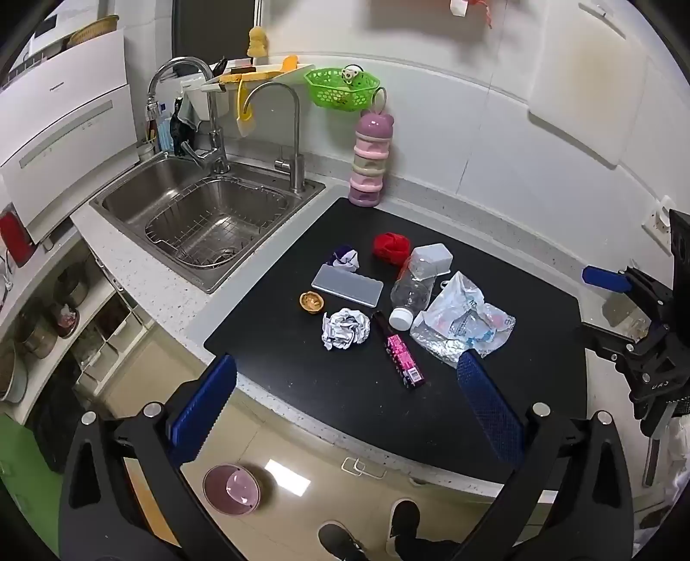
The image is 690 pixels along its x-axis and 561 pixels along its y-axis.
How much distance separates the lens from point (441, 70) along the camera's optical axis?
0.382 meters

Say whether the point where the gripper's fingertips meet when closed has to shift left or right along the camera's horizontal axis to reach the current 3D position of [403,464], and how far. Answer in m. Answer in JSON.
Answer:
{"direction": "right", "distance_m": 0.072}

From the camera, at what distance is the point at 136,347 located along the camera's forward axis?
1052mm

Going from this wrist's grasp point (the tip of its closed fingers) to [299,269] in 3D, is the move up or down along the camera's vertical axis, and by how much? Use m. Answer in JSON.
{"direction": "up", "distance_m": 0.051}

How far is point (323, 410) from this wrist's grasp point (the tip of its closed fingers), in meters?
0.215

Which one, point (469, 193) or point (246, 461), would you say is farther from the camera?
point (246, 461)

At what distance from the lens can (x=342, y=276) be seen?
0.436 metres

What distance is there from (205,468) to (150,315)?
2.956ft

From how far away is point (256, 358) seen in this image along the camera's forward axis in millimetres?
337

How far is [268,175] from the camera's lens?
674 mm

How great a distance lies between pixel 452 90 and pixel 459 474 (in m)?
0.652

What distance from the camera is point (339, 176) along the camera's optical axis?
663 millimetres

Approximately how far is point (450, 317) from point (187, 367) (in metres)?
1.244

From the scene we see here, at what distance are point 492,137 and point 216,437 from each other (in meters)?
1.384

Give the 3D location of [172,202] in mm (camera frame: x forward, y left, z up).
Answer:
(588, 467, 209)

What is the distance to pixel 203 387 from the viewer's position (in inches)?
3.12

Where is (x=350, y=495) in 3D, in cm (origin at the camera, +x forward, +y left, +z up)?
(80.4, -2.4, -86.5)

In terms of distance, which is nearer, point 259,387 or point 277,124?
point 259,387

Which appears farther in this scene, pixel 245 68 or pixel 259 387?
pixel 245 68

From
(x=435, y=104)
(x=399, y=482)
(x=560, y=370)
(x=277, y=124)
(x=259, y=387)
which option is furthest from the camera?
(x=399, y=482)

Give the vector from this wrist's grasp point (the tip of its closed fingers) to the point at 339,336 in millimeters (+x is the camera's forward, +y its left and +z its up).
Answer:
(205, 6, -39)

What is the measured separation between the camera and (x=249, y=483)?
2.438ft

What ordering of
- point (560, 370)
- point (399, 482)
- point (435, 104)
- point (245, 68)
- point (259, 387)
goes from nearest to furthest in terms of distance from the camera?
1. point (259, 387)
2. point (560, 370)
3. point (435, 104)
4. point (245, 68)
5. point (399, 482)

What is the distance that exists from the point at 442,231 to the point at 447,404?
383mm

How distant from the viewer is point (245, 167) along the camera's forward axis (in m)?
0.705

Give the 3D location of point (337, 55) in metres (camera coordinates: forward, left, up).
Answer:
(0.442, 0.016, 0.505)

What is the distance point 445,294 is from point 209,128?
924 millimetres
